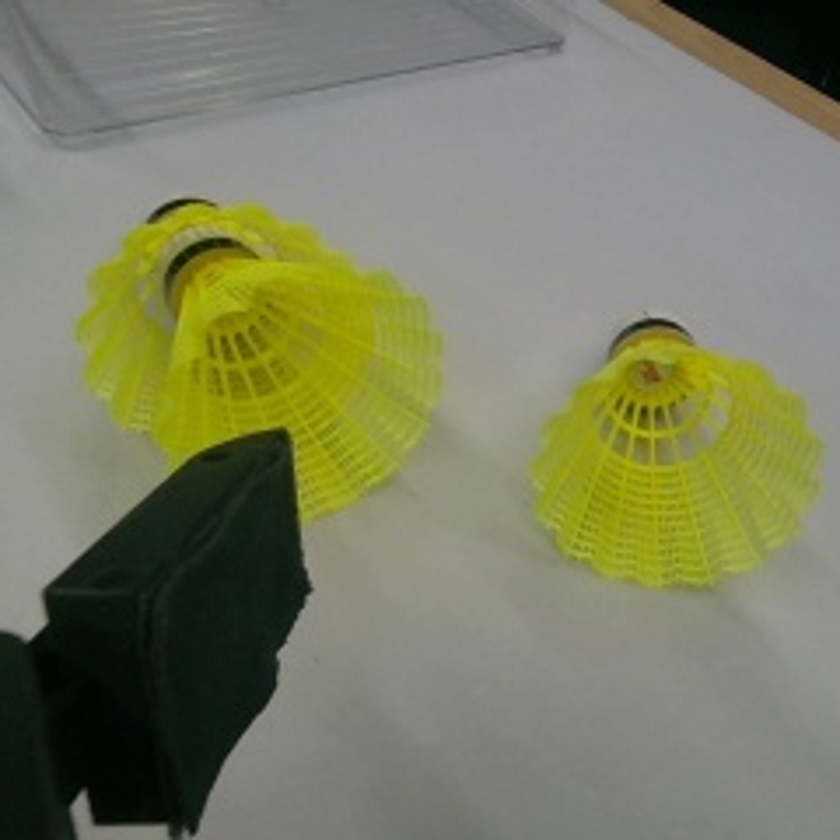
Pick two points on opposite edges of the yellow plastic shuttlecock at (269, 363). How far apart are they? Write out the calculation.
Real span ≈ 8.1 cm
Opposite edges: (107, 267), (411, 447)
Span in pixels = √((411 − 107)² + (447 − 267)²) = 353 px
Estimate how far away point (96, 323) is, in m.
0.173
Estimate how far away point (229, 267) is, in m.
0.180
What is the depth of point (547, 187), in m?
0.301
